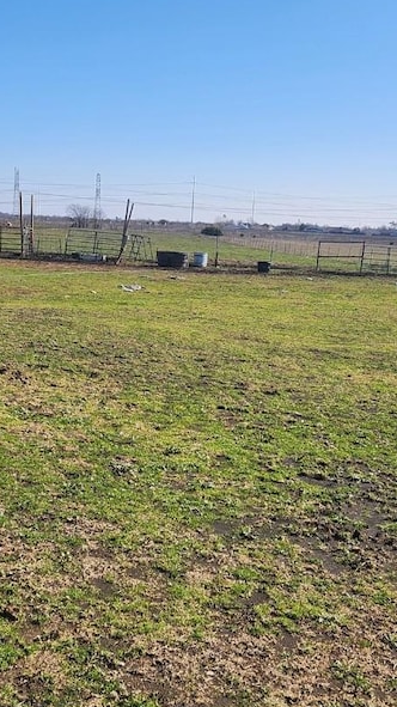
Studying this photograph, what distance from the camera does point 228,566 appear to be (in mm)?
4518

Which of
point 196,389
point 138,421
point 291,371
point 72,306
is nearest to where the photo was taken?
point 138,421

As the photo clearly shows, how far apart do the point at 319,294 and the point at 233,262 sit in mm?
13259

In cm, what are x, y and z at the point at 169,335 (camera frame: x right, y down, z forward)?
(-51, -30, 1293)

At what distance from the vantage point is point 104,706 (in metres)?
3.03

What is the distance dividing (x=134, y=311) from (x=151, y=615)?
40.2ft

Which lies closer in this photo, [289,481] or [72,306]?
[289,481]

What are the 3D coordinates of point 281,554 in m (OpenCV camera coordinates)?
(0.53, 1.28, 4.79)

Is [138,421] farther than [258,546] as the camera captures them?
Yes

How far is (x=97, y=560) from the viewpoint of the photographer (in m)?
4.36

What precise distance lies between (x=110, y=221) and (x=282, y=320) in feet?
199

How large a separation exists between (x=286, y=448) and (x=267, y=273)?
77.5ft

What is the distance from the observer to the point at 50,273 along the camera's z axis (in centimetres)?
2366

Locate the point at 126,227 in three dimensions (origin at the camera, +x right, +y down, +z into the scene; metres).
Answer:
(-3.03, -5.19, 31.38)

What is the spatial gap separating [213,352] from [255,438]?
445 cm

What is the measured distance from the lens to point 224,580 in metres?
4.32

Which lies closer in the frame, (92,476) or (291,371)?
(92,476)

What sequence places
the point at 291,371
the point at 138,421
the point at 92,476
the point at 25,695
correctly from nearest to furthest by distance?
1. the point at 25,695
2. the point at 92,476
3. the point at 138,421
4. the point at 291,371

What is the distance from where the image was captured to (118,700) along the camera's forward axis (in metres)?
3.08

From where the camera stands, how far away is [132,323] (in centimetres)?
1399

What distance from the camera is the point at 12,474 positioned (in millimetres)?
5656

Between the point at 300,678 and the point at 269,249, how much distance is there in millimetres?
50928

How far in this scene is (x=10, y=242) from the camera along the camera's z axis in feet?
119
